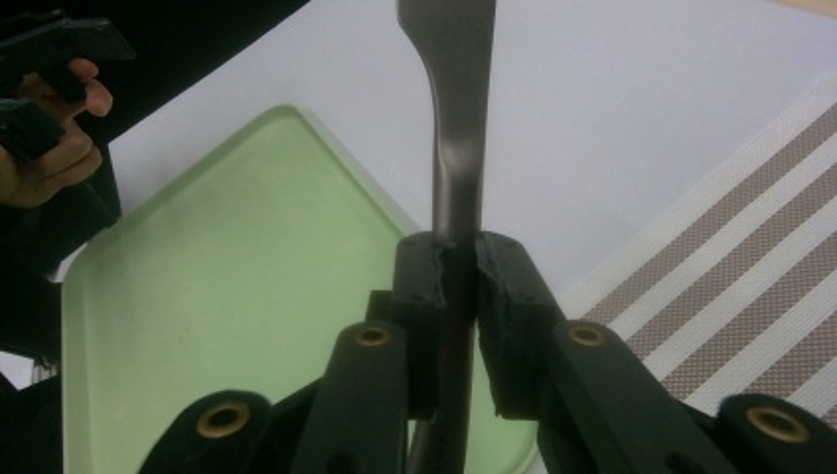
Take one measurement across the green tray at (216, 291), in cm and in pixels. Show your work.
Actual size ≈ 26.7 cm
Edges: (65, 414), (368, 186)
Size in the image = √((368 − 65)² + (414 − 186)²) = 379 px
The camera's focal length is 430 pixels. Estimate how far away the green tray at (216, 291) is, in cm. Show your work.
Depth = focal length × actual size ÷ size in the image = 430 × 26.7 ÷ 379 = 30.3 cm
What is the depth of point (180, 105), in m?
0.497
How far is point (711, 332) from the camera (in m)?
0.201
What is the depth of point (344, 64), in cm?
42.7
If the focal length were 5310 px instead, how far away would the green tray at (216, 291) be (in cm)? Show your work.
Depth = focal length × actual size ÷ size in the image = 5310 × 26.7 ÷ 379 = 374.1 cm
